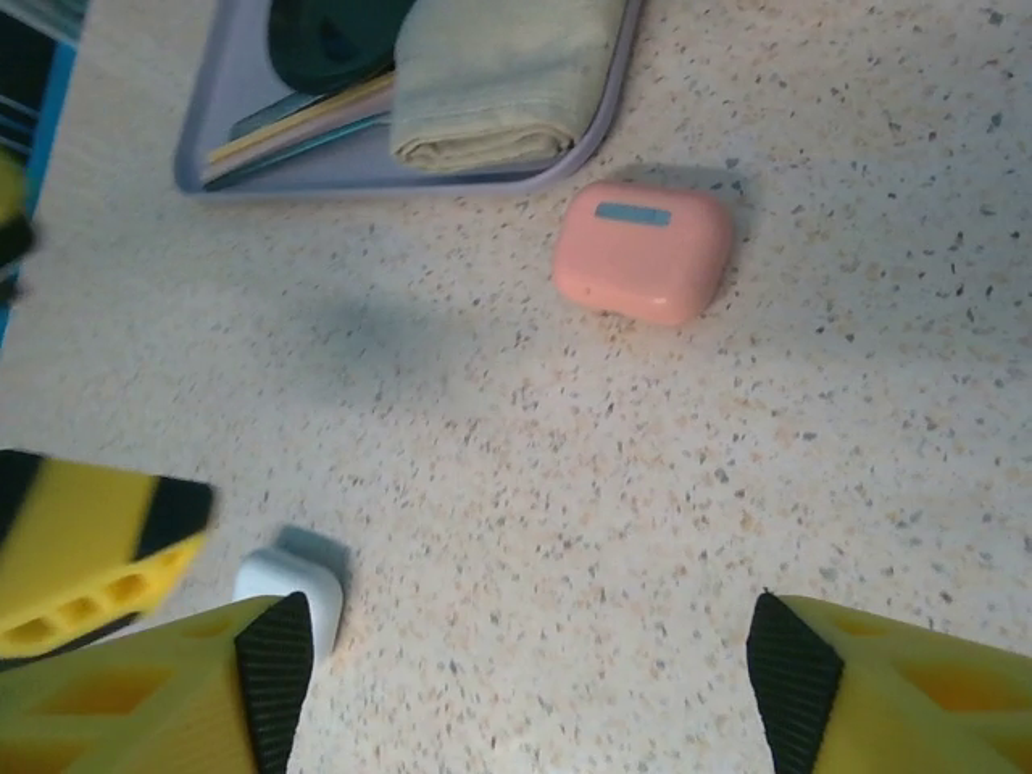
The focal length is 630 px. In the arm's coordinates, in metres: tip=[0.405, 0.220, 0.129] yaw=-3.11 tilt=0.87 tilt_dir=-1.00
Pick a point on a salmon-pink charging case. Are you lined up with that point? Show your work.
Salmon-pink charging case: pixel (642, 250)
Spot straight below the gripper: (731, 590)
Offset right in the picture ≈ -0.013 m
Offset up in the picture ≈ 0.105 m
Picture right, in the arm's axes = (cos(yaw), sin(yaw)) = (cos(-3.11), sin(-3.11)) = (-1.000, -0.032)
Picture up, in the arm's axes = (-sin(yaw), cos(yaw)) = (0.032, -1.000)
Move = offset right × picture right + offset up × picture up = -0.013 × (-1.000, -0.032) + 0.105 × (0.032, -1.000) = (0.016, -0.105) m
Target = tip + move = (0.405, 0.220) + (0.016, -0.105) = (0.421, 0.115) m
Length of the move = √(0.016² + (-0.105)²) = 0.106 m
Lined up (within 0.02 m)? 0.106 ≥ 0.02, so no
